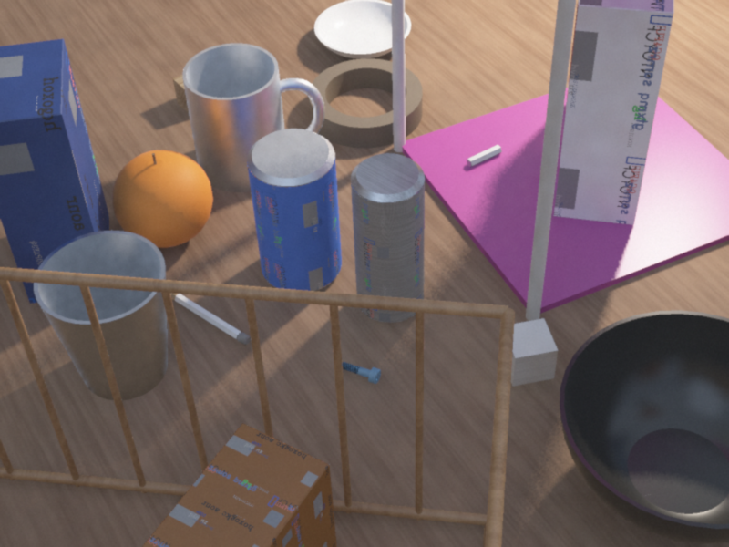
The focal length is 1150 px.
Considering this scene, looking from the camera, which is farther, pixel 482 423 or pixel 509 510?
pixel 482 423

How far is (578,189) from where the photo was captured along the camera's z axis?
0.945 meters

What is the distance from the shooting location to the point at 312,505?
631mm

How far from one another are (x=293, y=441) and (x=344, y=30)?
0.513 metres

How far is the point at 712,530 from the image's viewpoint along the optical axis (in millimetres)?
687

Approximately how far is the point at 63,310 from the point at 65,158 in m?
0.111

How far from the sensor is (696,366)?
0.821 meters

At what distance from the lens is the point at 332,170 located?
858 millimetres

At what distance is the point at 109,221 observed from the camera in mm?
994

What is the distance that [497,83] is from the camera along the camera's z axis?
1115mm

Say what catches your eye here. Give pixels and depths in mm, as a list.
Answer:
- can [388,231]: 826 mm
- box [611,107]: 880 mm

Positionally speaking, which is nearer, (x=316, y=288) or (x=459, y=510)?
(x=459, y=510)

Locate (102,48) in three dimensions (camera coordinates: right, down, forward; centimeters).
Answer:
(-26.8, -23.0, 117.7)

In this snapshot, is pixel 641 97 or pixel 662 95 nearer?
pixel 641 97

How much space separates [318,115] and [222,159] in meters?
0.092

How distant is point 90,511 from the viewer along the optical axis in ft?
2.588

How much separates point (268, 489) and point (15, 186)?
0.350m

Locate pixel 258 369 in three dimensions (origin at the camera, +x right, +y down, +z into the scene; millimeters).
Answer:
(-63, 57, 682)
